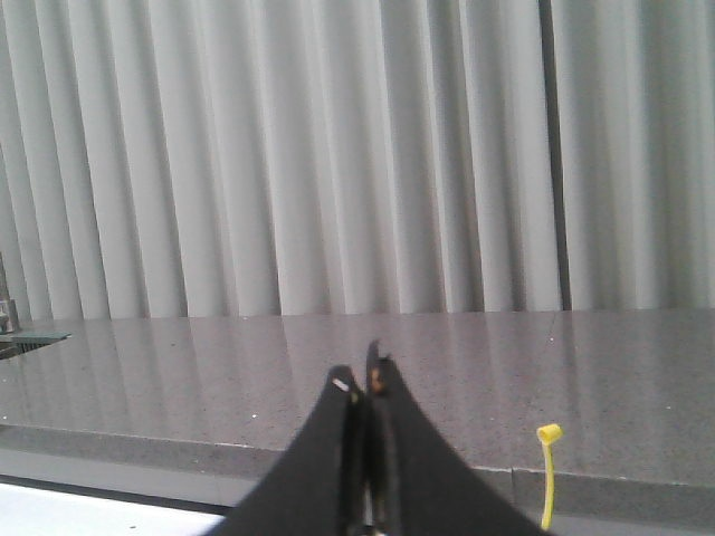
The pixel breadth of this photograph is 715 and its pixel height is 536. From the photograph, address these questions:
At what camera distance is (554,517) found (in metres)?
0.528

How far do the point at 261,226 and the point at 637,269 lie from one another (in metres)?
0.830

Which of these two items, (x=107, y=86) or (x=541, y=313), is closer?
(x=541, y=313)

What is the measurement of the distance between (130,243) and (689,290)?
1334mm

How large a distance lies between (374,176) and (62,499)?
0.832 metres

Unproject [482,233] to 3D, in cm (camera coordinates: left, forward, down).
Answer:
(-26.8, 115.2, -4.5)

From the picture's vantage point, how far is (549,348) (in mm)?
873

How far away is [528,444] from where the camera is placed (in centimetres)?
57.6

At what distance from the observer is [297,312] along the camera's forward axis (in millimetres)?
1345

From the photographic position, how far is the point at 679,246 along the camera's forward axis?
1.024 metres

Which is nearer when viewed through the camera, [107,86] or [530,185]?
[530,185]

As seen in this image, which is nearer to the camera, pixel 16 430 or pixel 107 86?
pixel 16 430

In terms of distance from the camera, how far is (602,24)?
1009 millimetres

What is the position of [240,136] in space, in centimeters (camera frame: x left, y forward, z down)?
(27.2, 132.5, -28.5)

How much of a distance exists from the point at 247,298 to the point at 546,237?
740mm

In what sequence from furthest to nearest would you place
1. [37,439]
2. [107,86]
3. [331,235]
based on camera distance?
[107,86] → [331,235] → [37,439]

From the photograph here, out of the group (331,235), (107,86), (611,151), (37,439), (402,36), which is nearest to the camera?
(37,439)

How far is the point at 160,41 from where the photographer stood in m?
1.322

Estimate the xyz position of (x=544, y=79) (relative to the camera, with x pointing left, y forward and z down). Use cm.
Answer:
(-36.3, 105.6, -33.4)

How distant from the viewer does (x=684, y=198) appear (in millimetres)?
1008

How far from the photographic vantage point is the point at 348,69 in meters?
1.194

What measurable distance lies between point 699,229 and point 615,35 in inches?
15.02

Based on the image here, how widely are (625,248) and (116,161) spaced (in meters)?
1.250
